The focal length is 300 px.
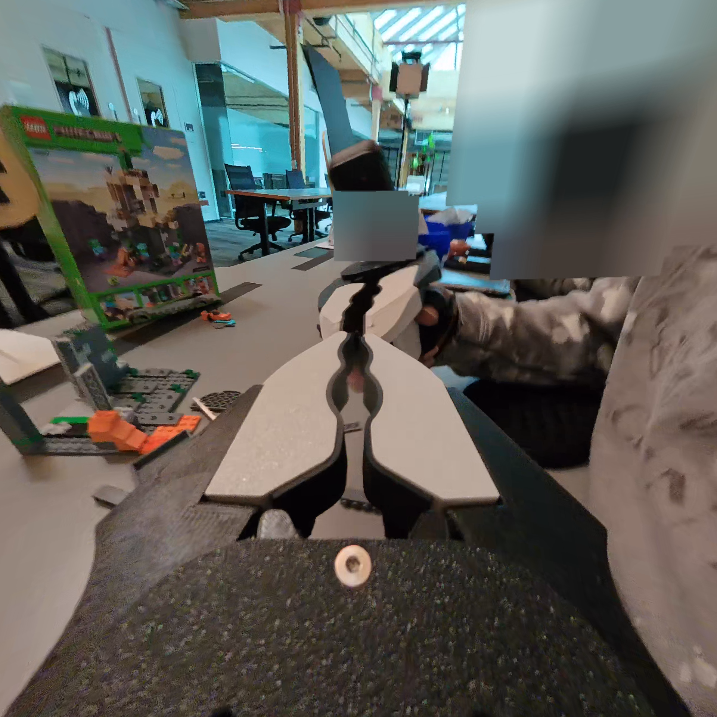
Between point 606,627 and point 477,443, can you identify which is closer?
point 606,627

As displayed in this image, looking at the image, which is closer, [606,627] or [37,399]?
[606,627]

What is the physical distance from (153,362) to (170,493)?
39.4 centimetres

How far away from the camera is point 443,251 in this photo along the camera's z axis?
1044 millimetres

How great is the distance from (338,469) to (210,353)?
401 millimetres

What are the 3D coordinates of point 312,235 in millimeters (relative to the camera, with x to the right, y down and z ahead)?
(-646, -1742, 4245)

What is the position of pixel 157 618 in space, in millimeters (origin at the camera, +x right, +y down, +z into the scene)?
(-29, 37, 43)

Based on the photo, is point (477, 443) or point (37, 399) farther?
point (37, 399)

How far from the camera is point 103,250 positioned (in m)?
0.419

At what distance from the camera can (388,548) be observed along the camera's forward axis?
0.051 metres

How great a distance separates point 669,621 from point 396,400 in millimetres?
219

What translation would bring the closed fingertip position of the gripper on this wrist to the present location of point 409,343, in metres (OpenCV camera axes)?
(0.035, -0.001, 0.055)

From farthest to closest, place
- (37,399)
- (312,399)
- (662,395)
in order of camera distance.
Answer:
(37,399), (662,395), (312,399)

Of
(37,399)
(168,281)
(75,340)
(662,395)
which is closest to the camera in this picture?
(662,395)

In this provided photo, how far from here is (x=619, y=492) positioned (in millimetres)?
218

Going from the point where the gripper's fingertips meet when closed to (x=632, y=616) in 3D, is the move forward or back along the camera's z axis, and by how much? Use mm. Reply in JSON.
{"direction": "forward", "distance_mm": 39}

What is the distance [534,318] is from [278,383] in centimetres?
29.6

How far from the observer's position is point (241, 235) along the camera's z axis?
16.272 feet

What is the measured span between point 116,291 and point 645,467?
62.1cm

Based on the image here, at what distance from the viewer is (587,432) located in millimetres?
297

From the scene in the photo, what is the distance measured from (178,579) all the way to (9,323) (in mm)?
2206

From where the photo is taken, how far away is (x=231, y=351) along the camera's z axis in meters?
0.425

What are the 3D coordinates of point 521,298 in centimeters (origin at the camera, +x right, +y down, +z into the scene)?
(45.7, -17.0, 84.6)

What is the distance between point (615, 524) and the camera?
0.213 metres

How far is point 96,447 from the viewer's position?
26.0cm

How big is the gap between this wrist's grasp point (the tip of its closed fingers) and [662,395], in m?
0.210

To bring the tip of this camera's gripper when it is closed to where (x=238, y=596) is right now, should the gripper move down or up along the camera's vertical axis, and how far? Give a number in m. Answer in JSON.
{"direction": "down", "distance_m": 0.045}
